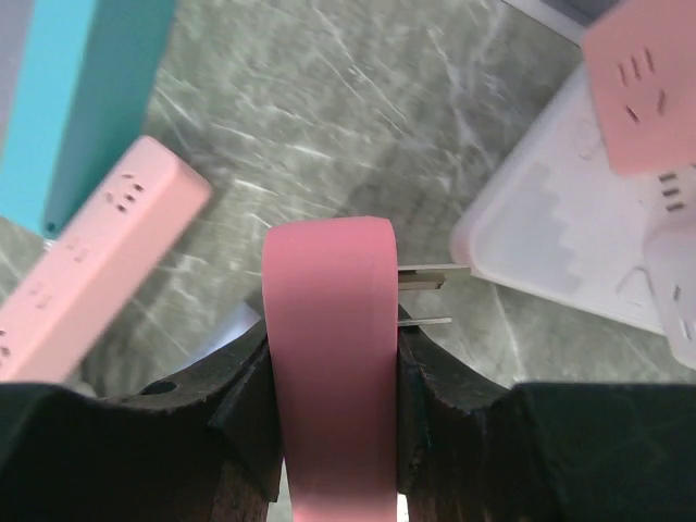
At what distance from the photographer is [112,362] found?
26.5 centimetres

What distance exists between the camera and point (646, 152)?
157 millimetres

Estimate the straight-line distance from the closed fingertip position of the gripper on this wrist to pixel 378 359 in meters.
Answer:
0.05

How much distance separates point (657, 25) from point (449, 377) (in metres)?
0.14

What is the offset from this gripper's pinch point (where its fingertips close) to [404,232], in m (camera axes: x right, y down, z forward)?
(0.030, -0.033, 0.076)

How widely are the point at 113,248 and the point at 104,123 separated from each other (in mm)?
68

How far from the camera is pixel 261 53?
22.5cm

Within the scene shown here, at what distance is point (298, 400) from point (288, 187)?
0.15 metres

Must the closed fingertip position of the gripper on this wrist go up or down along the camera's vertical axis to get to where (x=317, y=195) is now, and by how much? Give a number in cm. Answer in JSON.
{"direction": "up", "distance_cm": 5.3}

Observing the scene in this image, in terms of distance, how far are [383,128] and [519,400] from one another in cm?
20.3

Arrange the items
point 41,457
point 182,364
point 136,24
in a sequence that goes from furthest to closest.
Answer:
point 182,364 > point 136,24 > point 41,457

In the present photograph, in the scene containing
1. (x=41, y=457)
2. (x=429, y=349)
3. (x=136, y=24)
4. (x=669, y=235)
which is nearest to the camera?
(x=41, y=457)

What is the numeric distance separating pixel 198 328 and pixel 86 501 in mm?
221

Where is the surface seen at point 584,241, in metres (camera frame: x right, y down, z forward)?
(0.093, -0.007, 0.174)

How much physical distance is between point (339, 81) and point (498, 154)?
90mm

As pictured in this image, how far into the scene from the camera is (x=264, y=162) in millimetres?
233

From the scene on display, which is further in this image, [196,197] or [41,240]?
[41,240]

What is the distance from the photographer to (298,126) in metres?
0.23

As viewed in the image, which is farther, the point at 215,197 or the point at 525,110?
the point at 215,197

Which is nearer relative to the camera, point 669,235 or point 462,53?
point 669,235

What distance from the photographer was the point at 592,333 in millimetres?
218

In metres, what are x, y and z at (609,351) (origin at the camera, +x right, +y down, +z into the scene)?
(0.130, 0.048, 0.218)

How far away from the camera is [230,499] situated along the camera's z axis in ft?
0.25

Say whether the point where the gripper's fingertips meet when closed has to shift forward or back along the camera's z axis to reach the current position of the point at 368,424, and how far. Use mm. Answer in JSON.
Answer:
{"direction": "back", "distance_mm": 41}

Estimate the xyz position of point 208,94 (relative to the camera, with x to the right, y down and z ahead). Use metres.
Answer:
(-0.081, -0.090, 0.233)

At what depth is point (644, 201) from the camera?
0.17 m

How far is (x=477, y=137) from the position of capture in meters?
0.21
